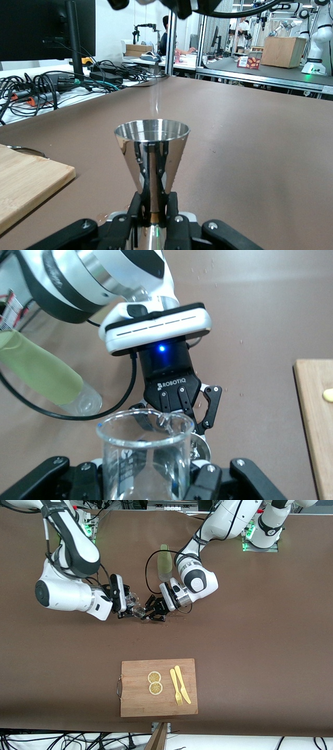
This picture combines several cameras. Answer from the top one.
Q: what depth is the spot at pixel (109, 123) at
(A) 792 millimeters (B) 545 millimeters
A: (B) 545 millimeters
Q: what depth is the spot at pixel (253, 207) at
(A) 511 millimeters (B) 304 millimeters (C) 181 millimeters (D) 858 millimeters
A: (B) 304 millimeters
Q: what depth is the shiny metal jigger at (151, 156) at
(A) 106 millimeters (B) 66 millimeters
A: (A) 106 millimeters
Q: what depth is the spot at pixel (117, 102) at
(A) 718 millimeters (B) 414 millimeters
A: (A) 718 millimeters
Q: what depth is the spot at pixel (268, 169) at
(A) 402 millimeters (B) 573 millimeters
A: (A) 402 millimeters
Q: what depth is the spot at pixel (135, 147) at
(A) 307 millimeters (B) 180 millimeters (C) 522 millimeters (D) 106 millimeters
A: (D) 106 millimeters
